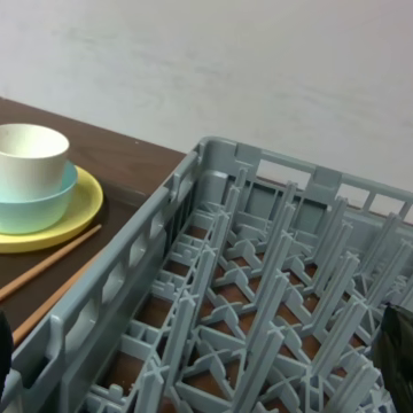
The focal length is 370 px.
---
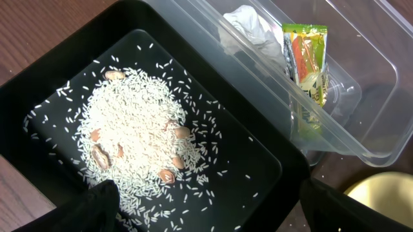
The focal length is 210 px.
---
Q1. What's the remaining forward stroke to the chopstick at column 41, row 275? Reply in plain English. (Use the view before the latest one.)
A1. Depth-wise, along the approach, the chopstick at column 41, row 275 lies in front of the fingers by 20.1 cm.

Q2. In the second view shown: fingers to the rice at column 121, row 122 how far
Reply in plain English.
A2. The straight-line distance between the gripper tips and the rice at column 121, row 122 is 16.1 cm.

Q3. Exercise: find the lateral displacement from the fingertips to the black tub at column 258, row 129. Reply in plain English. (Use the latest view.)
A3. Taken left-right from the claw, the black tub at column 258, row 129 is located 5.7 cm to the right.

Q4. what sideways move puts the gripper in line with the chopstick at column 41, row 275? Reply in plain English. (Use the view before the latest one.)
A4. In the left-right direction, the chopstick at column 41, row 275 is displaced from the claw by 13.0 cm to the left.

